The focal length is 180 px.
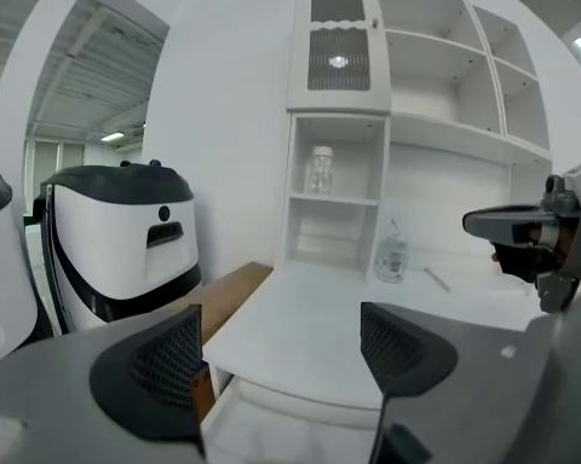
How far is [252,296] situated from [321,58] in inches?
27.29

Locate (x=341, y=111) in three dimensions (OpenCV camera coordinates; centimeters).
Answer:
(14.6, -33.2, 43.9)

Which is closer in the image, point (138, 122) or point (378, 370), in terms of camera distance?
point (378, 370)

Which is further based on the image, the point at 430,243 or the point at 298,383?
the point at 430,243

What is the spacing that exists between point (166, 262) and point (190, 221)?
0.649ft

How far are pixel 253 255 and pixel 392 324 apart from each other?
831 mm

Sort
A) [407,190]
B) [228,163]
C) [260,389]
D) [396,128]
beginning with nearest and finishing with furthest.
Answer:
[260,389]
[396,128]
[407,190]
[228,163]

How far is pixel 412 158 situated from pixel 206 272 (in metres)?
1.144

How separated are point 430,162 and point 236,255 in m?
0.960

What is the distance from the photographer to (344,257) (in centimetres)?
74.0

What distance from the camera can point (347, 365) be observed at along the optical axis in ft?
0.823

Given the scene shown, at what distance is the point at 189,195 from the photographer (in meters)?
0.676

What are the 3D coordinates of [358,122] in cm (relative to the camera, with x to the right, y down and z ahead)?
(20.2, -31.6, 46.4)

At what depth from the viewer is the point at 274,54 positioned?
2.085 feet

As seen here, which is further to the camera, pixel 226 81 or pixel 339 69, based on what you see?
pixel 226 81

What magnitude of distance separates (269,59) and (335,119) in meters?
0.568

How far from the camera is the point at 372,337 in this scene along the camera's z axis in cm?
7.5

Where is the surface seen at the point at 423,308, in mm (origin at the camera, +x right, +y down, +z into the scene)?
(347, 204, 406)

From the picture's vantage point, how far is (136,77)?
4.830 ft

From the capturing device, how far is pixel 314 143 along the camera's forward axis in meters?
0.687

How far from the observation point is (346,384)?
0.709 feet

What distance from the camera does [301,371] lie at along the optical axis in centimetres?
23.7

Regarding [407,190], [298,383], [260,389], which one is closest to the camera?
[298,383]
